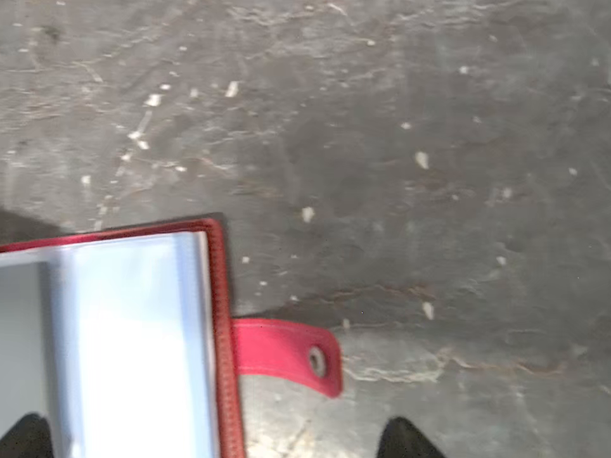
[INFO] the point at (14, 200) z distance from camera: 18 cm
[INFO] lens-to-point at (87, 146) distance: 18 cm
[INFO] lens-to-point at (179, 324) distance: 18 cm
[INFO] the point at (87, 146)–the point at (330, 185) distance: 11 cm
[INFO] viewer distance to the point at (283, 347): 19 cm
